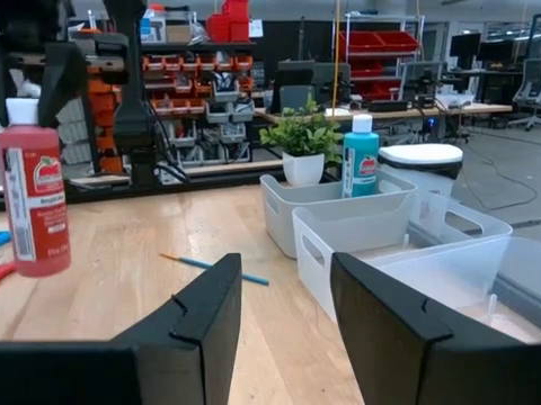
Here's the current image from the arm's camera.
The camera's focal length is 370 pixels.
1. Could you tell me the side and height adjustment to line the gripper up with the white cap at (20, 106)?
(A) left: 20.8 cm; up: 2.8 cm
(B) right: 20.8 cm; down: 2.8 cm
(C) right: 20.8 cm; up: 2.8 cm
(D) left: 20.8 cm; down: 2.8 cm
(A)
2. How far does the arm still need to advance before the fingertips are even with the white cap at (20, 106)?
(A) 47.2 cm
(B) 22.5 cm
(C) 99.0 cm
(B)
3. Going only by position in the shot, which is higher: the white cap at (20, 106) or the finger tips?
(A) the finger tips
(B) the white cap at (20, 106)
(B)
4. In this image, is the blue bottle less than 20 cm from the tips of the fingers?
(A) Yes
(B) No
(B)
